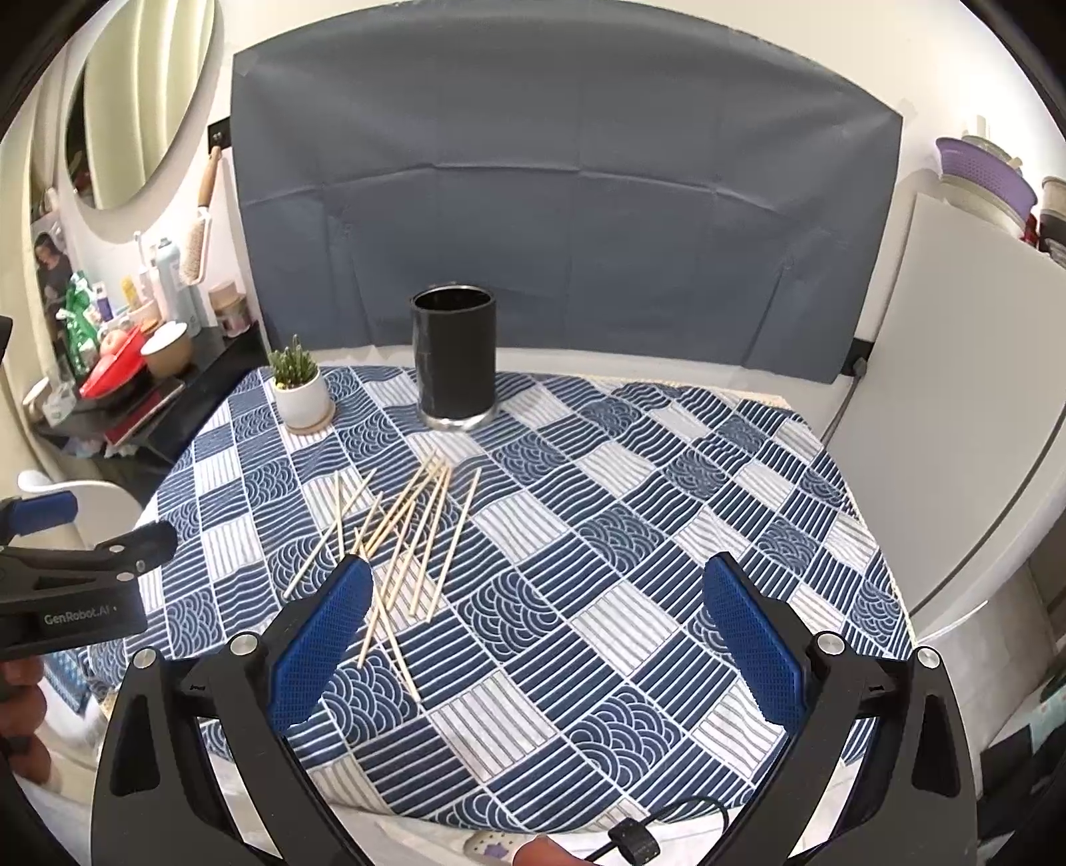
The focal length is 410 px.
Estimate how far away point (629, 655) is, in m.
0.315
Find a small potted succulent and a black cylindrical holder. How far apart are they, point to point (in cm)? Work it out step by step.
Small potted succulent: pixel (301, 395), depth ≈ 47.4 cm
Black cylindrical holder: pixel (453, 317), depth ≈ 44.0 cm
Gap in the image plane ≈ 22.8 cm
Depth gap = 47.4 − 44.0 = 3.4 cm
Distance = √(gap in the image plane² + depth gap²) = √(22.8² + 3.4²) = 23.1 cm
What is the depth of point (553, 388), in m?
0.618
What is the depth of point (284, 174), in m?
0.471
